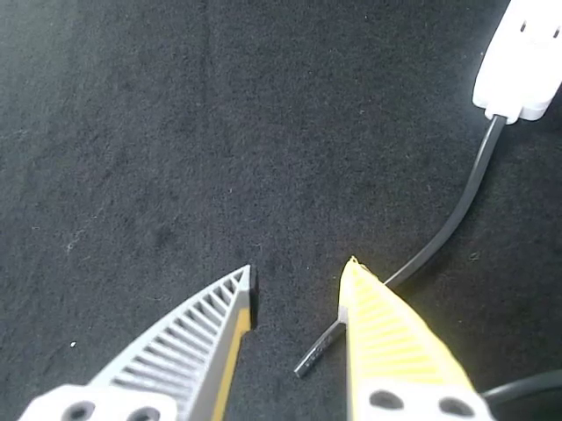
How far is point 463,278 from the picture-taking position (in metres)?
0.156

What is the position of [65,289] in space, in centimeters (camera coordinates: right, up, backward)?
(-10.8, -4.4, -21.0)

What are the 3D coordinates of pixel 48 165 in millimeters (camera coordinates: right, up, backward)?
(-137, 25, -246)

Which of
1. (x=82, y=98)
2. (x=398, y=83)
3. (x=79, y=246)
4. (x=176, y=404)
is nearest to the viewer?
(x=176, y=404)

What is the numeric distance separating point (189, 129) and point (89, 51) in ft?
0.372

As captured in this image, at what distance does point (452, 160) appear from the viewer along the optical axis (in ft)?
0.573

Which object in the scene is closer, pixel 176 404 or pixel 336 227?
pixel 176 404

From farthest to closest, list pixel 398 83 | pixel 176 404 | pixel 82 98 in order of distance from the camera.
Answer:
pixel 82 98 → pixel 398 83 → pixel 176 404

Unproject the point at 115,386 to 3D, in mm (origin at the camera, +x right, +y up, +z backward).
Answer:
(-30, -35, -78)

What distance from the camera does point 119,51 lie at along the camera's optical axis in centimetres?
26.7

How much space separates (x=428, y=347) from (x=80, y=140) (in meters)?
0.230

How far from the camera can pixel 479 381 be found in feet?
0.468

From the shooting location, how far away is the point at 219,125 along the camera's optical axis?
0.219 meters

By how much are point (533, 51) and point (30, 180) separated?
271mm

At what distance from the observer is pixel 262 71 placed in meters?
0.225

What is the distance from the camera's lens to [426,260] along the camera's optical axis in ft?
0.533

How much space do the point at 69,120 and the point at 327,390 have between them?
0.220m

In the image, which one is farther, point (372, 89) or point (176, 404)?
point (372, 89)

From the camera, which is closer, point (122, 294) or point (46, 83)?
point (122, 294)

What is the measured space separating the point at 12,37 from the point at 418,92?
0.305m

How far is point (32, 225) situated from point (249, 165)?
134mm

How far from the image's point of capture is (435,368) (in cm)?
8.4

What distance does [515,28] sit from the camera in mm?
164
